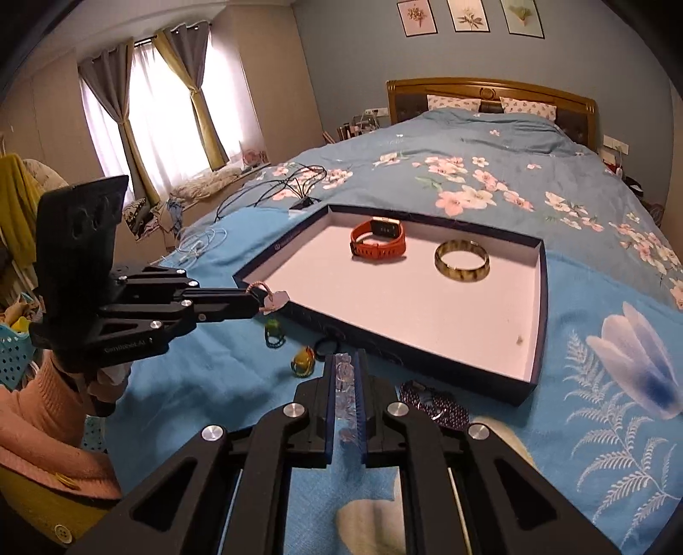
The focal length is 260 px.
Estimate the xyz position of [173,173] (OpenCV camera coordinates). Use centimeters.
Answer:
(-157.2, -112.8, 186.3)

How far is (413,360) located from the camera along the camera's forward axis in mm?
174

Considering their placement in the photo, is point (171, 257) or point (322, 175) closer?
point (171, 257)

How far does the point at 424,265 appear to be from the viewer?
10.74 inches

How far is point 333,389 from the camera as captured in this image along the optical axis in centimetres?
9.3

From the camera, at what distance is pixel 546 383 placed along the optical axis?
14.5cm

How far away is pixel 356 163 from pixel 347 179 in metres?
0.141

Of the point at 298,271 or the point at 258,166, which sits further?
the point at 258,166

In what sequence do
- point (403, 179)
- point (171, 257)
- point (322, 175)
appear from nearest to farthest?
point (171, 257), point (403, 179), point (322, 175)

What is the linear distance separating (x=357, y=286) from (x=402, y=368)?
107mm

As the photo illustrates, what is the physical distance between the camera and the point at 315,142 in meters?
2.592

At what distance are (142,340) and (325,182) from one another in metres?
0.902

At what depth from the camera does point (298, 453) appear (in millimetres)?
66

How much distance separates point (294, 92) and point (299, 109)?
21.1 centimetres

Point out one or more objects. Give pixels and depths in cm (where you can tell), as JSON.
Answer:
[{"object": "blue bedspread", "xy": [178, 398], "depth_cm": 19.9}, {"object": "clear bead bracelet", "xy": [343, 384]}]

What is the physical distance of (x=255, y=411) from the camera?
0.183 m

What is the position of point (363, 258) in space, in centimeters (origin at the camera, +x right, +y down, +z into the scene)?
(2.4, -4.3, 30.2)

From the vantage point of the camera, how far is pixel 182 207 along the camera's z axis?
179.5 centimetres
